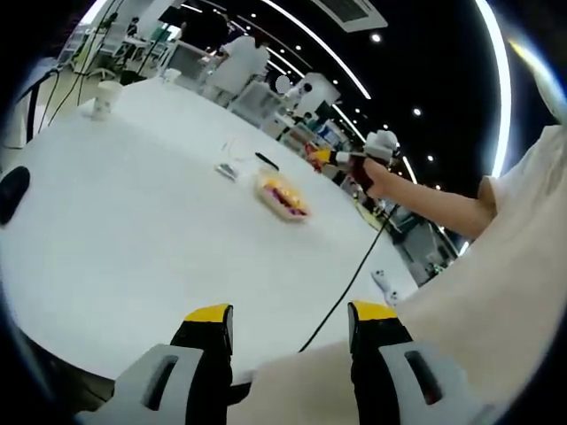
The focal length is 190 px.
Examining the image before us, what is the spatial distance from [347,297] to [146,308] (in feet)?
1.513

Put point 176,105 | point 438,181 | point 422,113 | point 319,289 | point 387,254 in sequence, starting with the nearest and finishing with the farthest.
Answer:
point 319,289
point 176,105
point 387,254
point 422,113
point 438,181

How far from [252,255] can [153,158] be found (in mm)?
291

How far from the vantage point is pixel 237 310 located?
0.238 m

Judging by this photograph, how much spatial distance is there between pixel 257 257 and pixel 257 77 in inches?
74.19

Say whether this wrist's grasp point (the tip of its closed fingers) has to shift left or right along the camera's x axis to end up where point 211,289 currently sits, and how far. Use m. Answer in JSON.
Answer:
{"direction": "left", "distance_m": 0.103}

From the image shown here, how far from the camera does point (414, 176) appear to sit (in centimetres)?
455.7

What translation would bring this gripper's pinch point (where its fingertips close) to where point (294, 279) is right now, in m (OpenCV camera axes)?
(0.017, 0.079, 0.248)

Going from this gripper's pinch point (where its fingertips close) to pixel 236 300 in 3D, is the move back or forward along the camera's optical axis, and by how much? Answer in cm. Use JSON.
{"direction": "forward", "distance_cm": 12.4}

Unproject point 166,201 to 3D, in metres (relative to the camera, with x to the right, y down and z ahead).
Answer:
(-0.206, -0.026, 0.273)

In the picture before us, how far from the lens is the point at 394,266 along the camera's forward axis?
113.1 cm

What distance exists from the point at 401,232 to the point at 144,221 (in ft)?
7.861

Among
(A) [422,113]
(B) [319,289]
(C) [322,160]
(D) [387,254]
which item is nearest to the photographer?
(B) [319,289]

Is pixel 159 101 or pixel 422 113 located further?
pixel 422 113

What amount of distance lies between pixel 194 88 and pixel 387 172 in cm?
178.0

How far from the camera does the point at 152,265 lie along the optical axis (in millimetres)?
190

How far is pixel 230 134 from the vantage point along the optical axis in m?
0.702

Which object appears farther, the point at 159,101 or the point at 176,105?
the point at 176,105

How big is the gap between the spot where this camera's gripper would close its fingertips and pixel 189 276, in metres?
0.165

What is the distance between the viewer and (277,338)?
243 mm

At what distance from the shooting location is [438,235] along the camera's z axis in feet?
14.005

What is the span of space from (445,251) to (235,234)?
19.830 feet

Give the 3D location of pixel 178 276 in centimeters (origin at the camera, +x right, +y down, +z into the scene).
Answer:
(-14.4, 7.9, 20.9)

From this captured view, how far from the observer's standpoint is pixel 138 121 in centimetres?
32.9

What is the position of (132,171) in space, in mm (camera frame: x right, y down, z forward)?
(-279, -81, 245)

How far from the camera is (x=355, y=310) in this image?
0.087 metres

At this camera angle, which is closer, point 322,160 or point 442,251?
point 322,160
